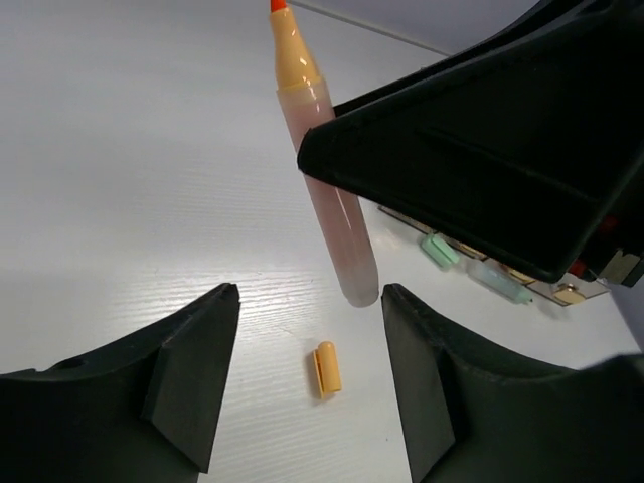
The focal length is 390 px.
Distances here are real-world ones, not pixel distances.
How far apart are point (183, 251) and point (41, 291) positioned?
0.10 m

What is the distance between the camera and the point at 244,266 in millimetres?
342

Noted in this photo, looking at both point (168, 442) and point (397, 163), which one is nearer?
point (168, 442)

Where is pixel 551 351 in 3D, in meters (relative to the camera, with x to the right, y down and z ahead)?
(0.285, 0.131, 0.491)

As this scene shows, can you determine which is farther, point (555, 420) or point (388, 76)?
point (388, 76)

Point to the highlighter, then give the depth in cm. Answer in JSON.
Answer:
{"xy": [327, 201], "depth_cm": 12.7}

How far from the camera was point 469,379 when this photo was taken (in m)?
0.06

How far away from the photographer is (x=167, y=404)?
0.08 meters

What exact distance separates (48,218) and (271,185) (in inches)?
7.44

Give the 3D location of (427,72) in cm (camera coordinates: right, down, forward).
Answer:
(3.4, -5.7, 12.9)

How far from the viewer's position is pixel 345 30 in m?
0.60

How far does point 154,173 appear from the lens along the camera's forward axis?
1.113ft

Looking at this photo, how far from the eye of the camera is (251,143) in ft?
1.34

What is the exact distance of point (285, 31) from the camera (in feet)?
0.36

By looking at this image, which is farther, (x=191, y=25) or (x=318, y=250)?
(x=191, y=25)

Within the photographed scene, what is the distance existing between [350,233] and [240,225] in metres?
0.24

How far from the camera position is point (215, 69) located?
43.0cm

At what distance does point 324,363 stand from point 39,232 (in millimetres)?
231
